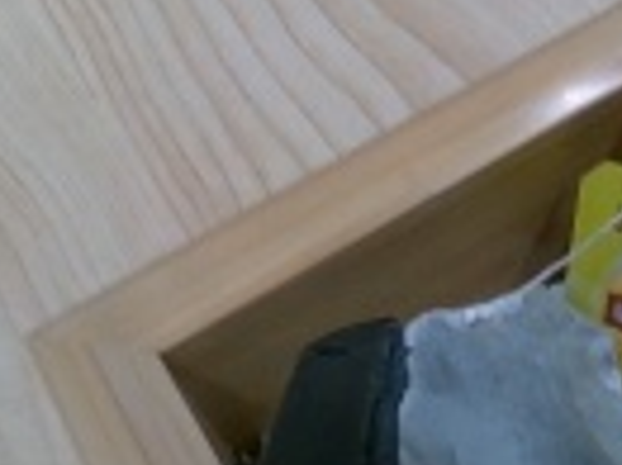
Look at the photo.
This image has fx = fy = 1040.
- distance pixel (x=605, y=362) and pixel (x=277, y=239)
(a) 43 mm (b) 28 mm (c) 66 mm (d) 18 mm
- a
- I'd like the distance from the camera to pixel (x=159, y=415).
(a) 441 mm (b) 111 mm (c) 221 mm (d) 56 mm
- b
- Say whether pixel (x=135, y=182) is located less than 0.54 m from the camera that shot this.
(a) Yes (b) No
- a
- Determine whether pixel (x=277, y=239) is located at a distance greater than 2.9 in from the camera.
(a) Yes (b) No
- a
